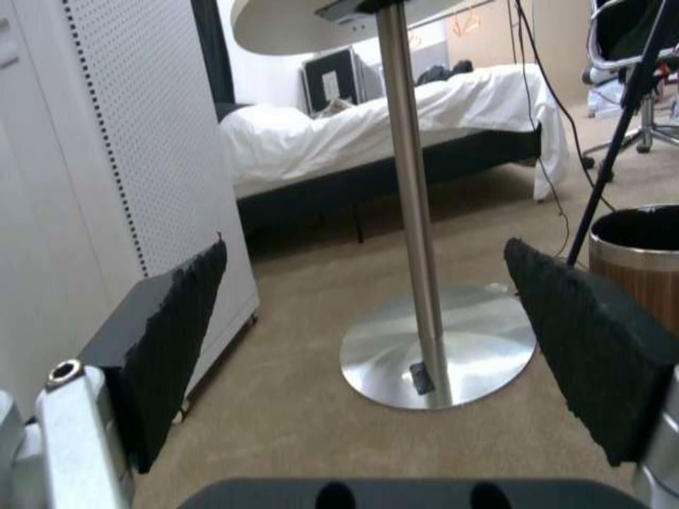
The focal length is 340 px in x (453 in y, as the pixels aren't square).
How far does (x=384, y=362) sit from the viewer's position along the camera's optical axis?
34.26 inches

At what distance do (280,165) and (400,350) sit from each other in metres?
1.111

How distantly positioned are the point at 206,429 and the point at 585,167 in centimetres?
196.1

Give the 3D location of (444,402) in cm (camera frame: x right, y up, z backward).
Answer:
(21.5, -23.3, -71.0)

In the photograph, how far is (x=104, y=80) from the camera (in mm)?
833

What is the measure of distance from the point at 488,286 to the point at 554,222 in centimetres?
53.2

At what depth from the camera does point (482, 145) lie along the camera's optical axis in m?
1.550

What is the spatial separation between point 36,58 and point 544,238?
1.525 metres

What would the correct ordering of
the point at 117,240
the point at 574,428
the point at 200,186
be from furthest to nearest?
1. the point at 200,186
2. the point at 117,240
3. the point at 574,428

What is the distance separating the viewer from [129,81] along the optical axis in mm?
916

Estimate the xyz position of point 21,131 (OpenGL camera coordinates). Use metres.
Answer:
(-0.740, 0.212, -0.792)

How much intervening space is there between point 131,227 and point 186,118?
0.389m

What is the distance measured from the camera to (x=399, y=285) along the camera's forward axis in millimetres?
1243

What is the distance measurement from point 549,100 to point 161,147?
1485mm

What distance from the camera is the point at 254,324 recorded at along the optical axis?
1.268 metres

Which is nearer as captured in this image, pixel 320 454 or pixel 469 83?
pixel 320 454

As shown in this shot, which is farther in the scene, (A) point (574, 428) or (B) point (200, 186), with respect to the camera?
(B) point (200, 186)

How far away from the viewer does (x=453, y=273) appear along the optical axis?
120.0cm

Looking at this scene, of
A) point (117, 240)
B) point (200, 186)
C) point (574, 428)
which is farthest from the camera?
point (200, 186)

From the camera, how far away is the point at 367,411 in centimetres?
75.8

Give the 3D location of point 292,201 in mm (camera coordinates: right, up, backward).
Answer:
(-257, 207, -1835)

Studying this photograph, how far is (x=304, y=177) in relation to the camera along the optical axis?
1765mm

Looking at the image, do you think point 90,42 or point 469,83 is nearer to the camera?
point 90,42
